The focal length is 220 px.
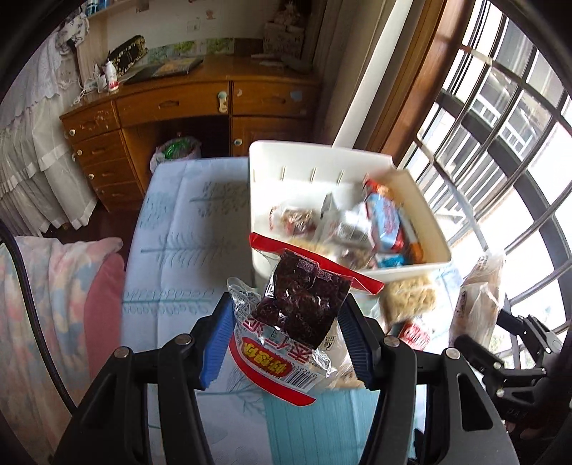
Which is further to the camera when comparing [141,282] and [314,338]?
[141,282]

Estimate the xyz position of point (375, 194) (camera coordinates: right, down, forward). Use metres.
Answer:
(0.174, -0.092, 0.388)

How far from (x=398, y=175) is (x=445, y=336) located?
34.0 cm

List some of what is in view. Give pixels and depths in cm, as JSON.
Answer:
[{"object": "blue-and-red packet", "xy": [386, 218], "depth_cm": 36.1}, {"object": "puffed-rice bar", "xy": [408, 297], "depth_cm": 28.8}, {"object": "red-and-white wrapper", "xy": [415, 333], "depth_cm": 27.8}, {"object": "tablecloth", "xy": [179, 250], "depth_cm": 31.6}]

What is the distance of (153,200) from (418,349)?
1.741ft

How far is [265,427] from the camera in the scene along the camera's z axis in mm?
206

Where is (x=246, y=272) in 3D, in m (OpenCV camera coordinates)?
(-0.056, 0.043, 0.317)

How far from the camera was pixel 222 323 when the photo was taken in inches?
3.49

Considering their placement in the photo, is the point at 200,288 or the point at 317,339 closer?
the point at 317,339

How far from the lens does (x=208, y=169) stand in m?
0.417

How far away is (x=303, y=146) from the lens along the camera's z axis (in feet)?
1.176

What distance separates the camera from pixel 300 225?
34.4 centimetres

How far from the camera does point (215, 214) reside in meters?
0.362

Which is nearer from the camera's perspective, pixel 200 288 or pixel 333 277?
pixel 333 277

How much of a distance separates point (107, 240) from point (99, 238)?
75.5cm

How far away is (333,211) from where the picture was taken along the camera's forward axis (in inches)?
13.18

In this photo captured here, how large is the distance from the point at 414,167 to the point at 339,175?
1.434 ft

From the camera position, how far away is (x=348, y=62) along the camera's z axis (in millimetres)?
476
